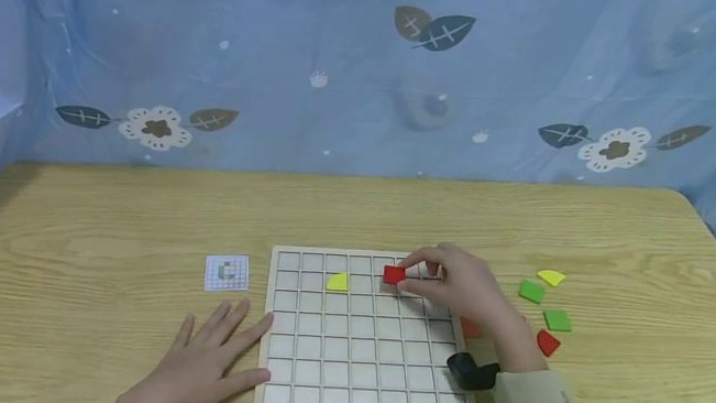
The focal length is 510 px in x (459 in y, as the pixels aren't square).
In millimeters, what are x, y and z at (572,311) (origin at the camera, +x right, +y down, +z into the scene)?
(249, 142, 639)

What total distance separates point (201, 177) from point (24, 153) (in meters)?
0.249

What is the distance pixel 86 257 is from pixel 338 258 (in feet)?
1.014

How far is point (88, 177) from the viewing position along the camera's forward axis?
685 mm

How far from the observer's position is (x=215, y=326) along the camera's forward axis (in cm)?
55.6

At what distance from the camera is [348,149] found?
70.6 centimetres

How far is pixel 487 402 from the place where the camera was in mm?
543

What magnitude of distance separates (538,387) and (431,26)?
40.2 centimetres

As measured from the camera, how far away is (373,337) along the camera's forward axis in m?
0.580

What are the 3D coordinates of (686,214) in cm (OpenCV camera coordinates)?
(46.2, 1.9, 77.7)

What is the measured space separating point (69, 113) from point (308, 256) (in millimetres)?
363

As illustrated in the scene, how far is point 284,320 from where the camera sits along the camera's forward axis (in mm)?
581

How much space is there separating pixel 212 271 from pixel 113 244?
13.5 centimetres

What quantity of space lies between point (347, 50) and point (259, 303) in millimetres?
333

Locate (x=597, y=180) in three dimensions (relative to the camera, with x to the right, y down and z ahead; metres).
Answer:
(0.350, -0.035, 0.795)

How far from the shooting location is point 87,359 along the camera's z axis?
1.727 feet

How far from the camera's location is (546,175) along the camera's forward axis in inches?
30.59

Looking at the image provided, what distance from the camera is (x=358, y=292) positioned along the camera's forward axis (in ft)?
2.024
